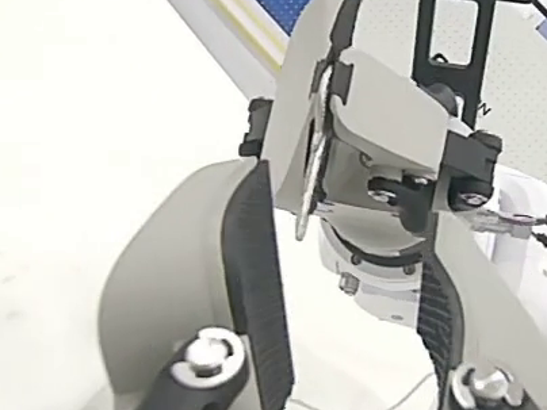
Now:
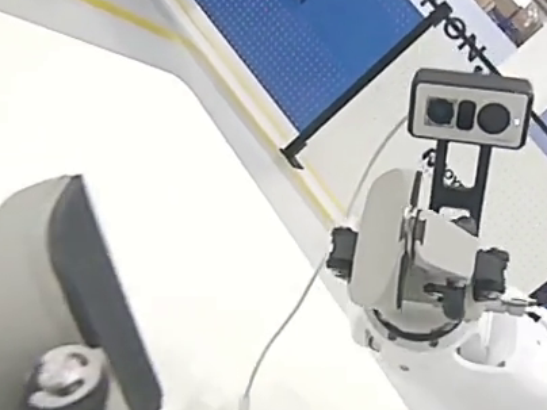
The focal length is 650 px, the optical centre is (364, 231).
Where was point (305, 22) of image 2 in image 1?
out of view
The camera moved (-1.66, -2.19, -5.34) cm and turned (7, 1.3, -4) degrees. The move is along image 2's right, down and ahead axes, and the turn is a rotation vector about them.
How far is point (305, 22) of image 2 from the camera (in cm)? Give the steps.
Same point in image 1: out of view, so can't triangulate
Estimated depth ≈ 335.3 cm
